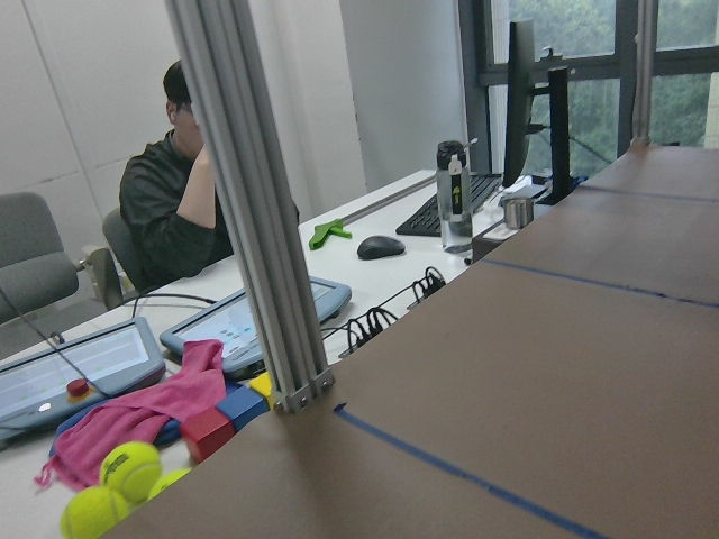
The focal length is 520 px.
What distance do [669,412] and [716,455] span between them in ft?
0.184

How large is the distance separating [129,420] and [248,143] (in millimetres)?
460

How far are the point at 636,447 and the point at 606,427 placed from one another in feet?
0.103

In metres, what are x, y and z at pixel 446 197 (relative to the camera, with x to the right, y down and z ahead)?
(0.178, -0.155, 1.074)

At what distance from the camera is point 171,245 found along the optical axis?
1208 mm

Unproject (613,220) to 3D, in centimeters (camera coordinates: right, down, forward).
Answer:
(44.6, -9.1, 91.7)

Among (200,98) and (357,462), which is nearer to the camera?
(200,98)

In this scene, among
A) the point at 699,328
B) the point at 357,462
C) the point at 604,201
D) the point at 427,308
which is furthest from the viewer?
the point at 604,201

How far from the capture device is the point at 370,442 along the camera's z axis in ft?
1.634

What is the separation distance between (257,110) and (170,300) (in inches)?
30.26

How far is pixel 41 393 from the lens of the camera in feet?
2.676

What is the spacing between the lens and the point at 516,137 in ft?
3.454

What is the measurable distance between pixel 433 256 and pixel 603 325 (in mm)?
521

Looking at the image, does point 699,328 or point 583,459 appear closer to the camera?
point 583,459

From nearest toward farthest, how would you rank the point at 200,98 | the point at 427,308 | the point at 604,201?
the point at 200,98 → the point at 427,308 → the point at 604,201

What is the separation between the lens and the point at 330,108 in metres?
2.410

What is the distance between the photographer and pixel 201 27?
0.414m

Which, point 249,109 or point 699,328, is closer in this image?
point 249,109

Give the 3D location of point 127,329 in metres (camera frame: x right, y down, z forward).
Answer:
(-0.435, 0.107, 0.978)

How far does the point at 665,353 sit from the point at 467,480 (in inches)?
11.01

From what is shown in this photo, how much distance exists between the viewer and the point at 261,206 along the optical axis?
475 mm

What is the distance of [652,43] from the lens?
4.033 feet

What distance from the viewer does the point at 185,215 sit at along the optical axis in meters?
1.189
